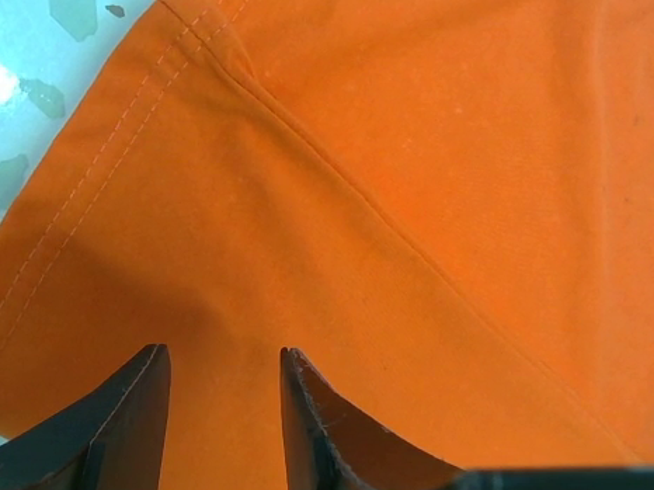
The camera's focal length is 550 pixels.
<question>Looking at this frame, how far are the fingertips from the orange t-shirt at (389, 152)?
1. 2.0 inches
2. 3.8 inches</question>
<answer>2</answer>
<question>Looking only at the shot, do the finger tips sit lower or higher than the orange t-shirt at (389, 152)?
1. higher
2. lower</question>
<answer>2</answer>
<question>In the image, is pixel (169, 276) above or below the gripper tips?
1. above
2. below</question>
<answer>1</answer>
